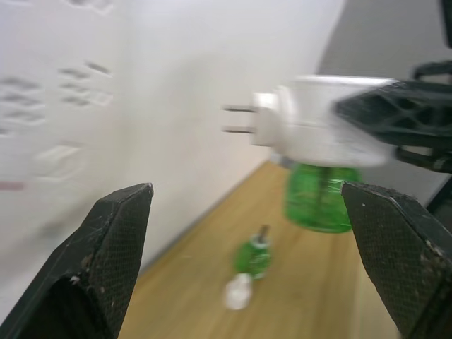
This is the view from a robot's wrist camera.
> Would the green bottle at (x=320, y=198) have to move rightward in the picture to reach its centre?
No
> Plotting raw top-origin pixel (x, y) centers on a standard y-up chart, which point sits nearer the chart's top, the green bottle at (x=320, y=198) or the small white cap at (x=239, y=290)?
The small white cap
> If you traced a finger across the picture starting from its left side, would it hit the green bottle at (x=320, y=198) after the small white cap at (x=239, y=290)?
Yes
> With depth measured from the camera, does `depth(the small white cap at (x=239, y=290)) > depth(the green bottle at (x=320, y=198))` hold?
Yes
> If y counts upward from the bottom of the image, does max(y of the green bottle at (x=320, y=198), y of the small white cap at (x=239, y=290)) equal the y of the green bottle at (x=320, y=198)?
Yes
